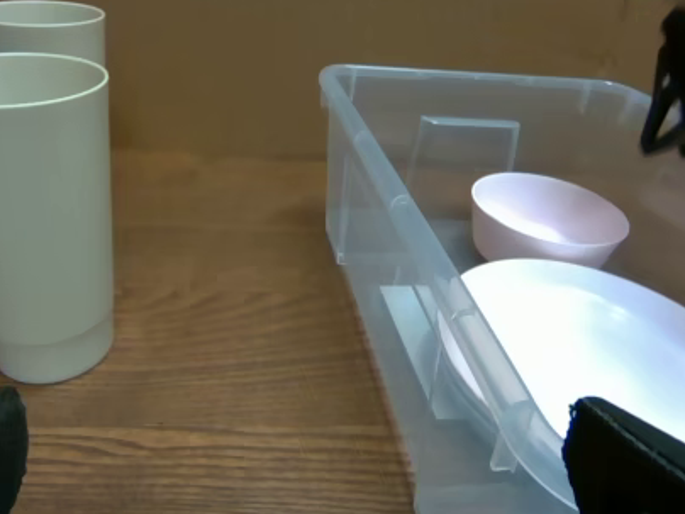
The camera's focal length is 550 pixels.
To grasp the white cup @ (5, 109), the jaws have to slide left.
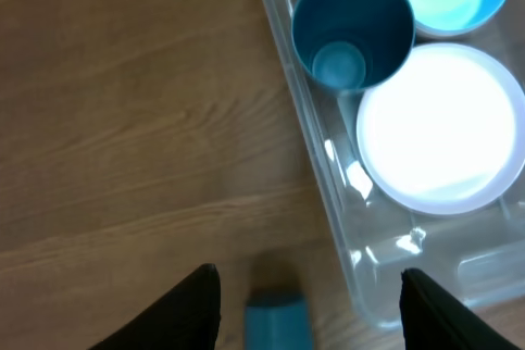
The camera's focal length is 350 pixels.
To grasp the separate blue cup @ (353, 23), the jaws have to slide right.
